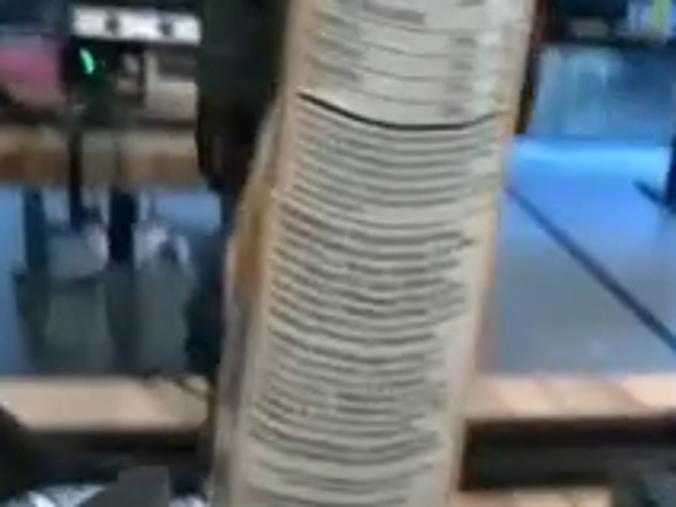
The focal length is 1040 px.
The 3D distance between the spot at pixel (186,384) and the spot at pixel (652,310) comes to 113.8 inches.
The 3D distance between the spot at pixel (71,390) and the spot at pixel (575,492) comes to 15.3 inches.
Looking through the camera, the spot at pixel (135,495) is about 3.8 inches away.
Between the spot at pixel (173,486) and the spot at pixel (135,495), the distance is 23.4 inches.
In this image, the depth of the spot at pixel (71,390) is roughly 31.7 inches.
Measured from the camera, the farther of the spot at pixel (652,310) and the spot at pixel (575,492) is the spot at pixel (652,310).
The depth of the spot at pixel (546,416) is 31.3 inches.
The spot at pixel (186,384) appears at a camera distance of 32.0 inches.
